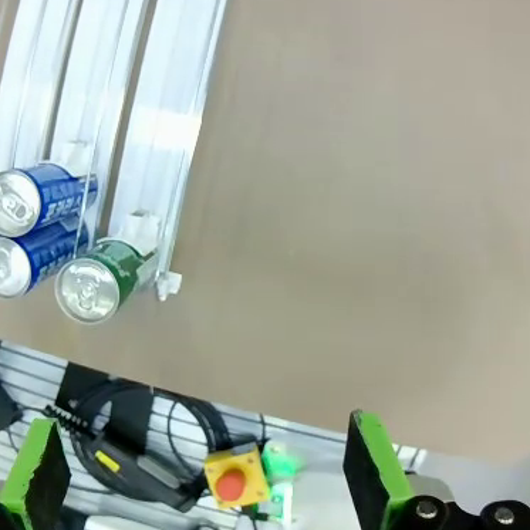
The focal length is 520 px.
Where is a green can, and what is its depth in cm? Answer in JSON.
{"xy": [97, 280], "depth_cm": 37.7}
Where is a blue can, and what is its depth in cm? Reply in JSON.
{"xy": [12, 266], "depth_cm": 38.4}
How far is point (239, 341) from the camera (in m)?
0.527
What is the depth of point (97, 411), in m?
0.720
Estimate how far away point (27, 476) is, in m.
0.104
